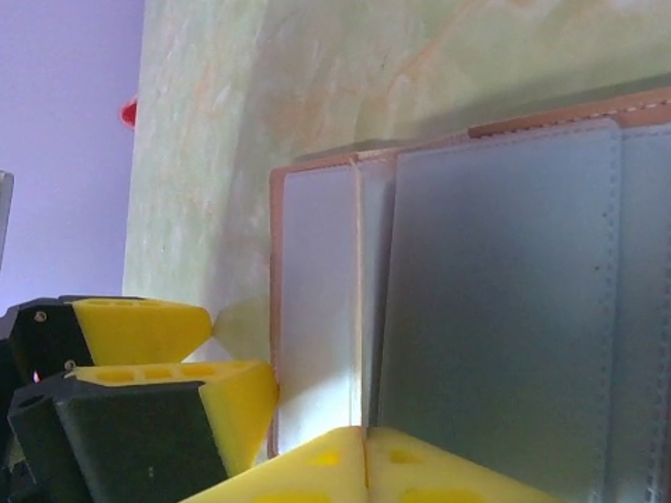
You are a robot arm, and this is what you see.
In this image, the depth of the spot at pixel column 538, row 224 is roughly 0.09 m.
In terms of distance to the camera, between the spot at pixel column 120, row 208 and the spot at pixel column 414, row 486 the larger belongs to the spot at pixel column 120, row 208.
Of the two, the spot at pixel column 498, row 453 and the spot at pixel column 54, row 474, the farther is the spot at pixel column 54, row 474.
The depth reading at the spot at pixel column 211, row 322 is 0.28 m.
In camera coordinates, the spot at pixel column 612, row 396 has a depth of 0.08 m.
